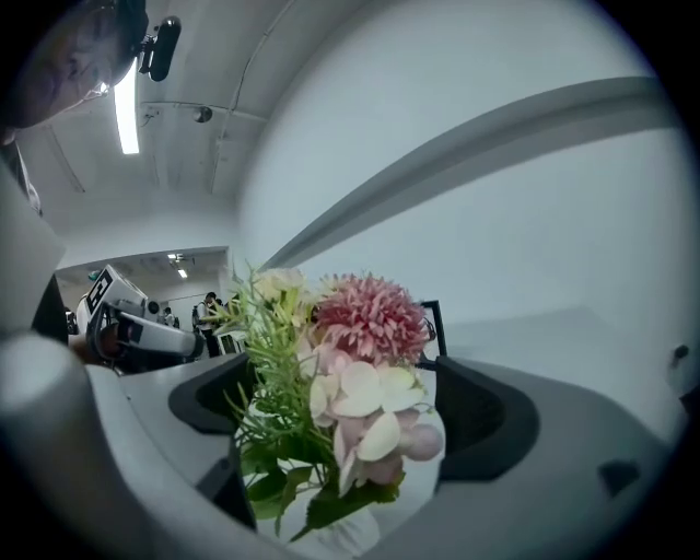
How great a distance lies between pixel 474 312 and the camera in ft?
1.874

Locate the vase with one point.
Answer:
[334, 540]

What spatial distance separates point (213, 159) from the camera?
5.463 feet

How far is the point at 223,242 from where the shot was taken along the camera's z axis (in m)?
2.278

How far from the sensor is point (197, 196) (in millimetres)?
2028

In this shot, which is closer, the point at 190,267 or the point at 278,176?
the point at 278,176

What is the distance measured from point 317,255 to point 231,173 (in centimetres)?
215.6

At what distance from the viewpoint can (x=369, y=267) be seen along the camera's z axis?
0.931 meters

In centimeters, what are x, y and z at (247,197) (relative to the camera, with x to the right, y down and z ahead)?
(-127.3, -108.6, 191.2)

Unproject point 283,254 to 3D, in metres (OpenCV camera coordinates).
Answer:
(-0.564, -0.231, 1.523)

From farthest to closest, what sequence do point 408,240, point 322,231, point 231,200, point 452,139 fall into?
point 231,200
point 322,231
point 408,240
point 452,139

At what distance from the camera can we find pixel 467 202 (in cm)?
53.5

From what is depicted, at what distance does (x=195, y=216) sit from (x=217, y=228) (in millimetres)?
415

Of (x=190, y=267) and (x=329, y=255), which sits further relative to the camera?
(x=190, y=267)

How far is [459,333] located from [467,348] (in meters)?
0.129

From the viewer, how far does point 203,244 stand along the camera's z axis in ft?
6.754

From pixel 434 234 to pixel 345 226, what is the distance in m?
0.549

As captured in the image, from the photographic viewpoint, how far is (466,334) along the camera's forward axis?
516 mm
